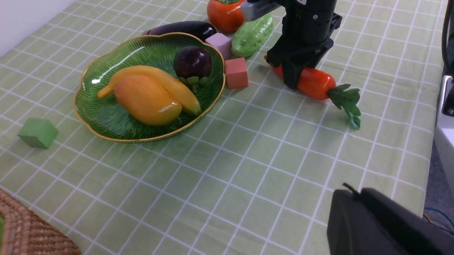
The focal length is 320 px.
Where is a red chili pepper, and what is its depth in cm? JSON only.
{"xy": [314, 82], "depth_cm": 47.6}
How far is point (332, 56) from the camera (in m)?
0.556
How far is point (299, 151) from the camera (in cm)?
45.5
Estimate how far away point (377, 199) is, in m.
0.104
